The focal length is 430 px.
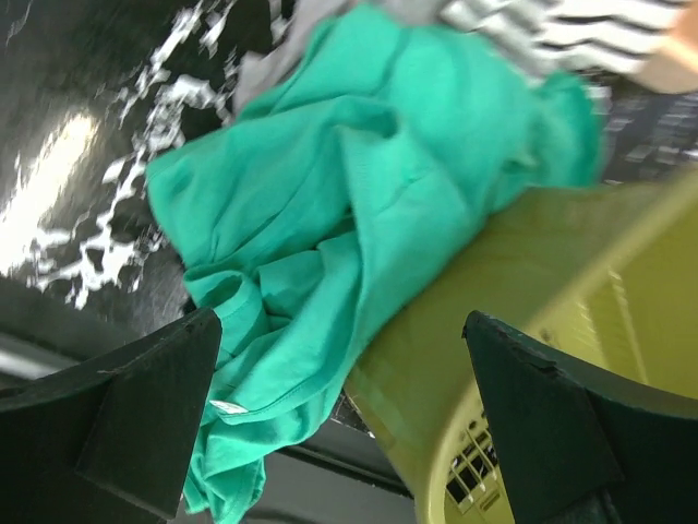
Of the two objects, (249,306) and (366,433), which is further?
(366,433)

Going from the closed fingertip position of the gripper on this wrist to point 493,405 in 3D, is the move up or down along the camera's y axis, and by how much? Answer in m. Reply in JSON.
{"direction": "down", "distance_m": 0.022}

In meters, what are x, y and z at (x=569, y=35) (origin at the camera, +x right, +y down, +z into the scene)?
(0.160, -0.168, 0.307)

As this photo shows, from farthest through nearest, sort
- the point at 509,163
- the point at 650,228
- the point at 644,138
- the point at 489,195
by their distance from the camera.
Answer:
the point at 644,138
the point at 509,163
the point at 489,195
the point at 650,228

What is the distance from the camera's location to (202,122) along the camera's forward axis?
270 mm

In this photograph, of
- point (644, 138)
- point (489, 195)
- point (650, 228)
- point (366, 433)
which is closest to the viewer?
point (650, 228)

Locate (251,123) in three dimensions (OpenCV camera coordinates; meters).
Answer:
(-0.057, -0.081, 0.242)

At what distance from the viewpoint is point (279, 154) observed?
24.3 cm

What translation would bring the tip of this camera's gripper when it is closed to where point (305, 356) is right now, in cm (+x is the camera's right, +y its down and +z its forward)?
(-2.3, 3.2, 9.2)

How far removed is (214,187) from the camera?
0.243m

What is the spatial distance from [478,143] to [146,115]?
20.3 centimetres

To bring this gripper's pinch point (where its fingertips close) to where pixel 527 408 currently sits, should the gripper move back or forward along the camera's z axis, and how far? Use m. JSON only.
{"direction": "back", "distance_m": 0.046}

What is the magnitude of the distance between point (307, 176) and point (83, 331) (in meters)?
0.175

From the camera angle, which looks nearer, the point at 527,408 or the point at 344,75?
the point at 527,408

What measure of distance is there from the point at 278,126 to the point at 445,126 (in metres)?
0.097

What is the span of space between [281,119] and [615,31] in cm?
27.1

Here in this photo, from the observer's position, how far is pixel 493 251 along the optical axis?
0.263m

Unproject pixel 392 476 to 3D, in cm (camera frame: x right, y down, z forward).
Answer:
(3.9, 19.7, 39.6)

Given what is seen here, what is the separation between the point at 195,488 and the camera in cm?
28.7

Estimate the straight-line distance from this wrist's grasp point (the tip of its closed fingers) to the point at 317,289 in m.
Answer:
0.087

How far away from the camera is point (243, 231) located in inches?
9.86

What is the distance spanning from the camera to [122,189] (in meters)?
0.259

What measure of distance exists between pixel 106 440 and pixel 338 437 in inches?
12.12

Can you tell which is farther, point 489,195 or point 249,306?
point 489,195

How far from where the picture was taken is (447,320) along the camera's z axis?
23.4cm

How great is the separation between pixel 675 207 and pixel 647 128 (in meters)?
0.303

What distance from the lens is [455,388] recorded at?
0.193m
